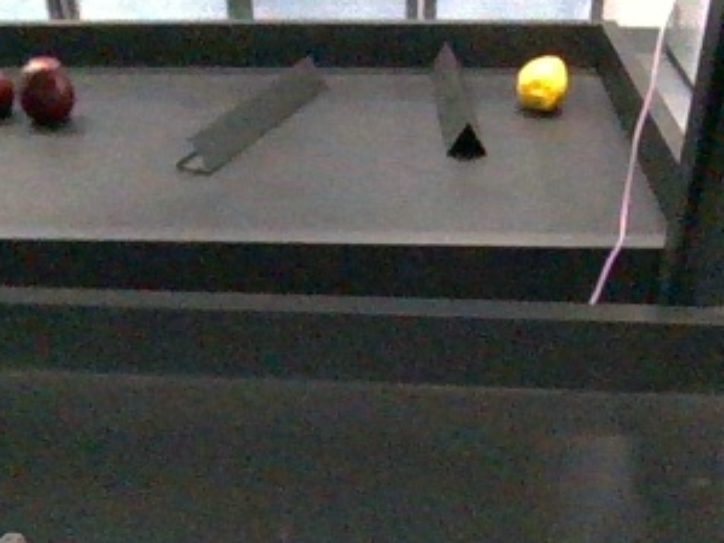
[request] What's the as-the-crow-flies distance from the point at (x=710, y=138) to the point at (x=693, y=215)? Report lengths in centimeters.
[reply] Approximately 6.5 cm
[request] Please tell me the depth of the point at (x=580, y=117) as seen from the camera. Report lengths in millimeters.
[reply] Approximately 1334 mm
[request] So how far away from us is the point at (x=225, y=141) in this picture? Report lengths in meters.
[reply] Approximately 1.244 m
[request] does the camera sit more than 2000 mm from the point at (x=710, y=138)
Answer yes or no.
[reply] No
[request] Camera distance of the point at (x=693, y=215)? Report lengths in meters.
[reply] Approximately 0.793 m
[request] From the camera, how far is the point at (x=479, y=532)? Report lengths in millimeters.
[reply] Approximately 658 mm
